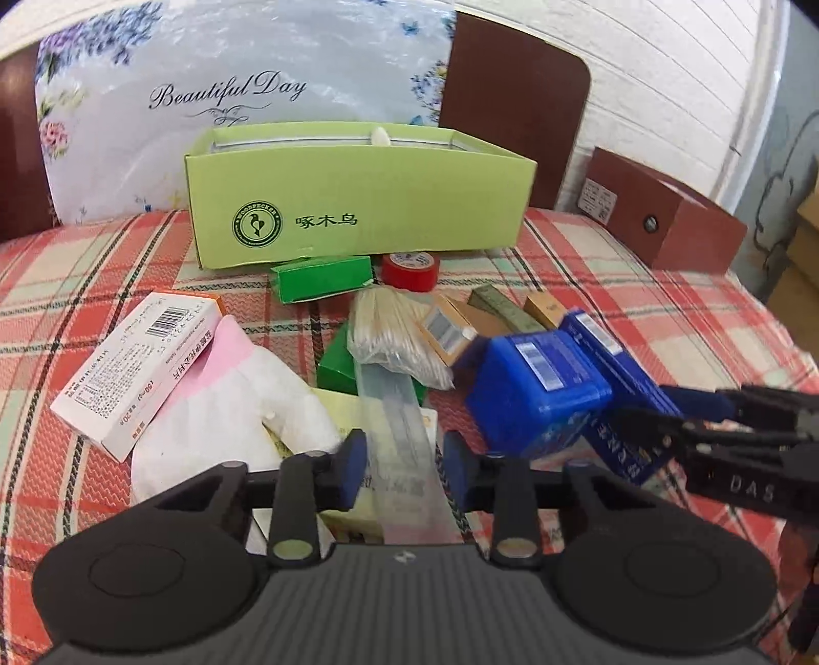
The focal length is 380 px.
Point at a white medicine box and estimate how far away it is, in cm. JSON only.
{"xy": [138, 369], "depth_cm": 16.6}
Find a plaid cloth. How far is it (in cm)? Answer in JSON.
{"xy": [589, 287], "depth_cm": 35.8}
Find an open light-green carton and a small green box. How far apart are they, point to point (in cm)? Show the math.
Open light-green carton: pixel (359, 195), depth ≈ 25.9 cm
Small green box: pixel (323, 279), depth ≈ 22.5 cm
Gap across the image ≈ 7.1 cm
Depth gap = 25.9 − 22.5 = 3.4 cm
Straight-line distance = √(gap across the image² + depth gap²) = √(7.1² + 3.4²) = 7.9 cm
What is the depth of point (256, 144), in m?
0.330
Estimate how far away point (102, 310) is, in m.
0.222
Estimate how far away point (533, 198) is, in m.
0.496
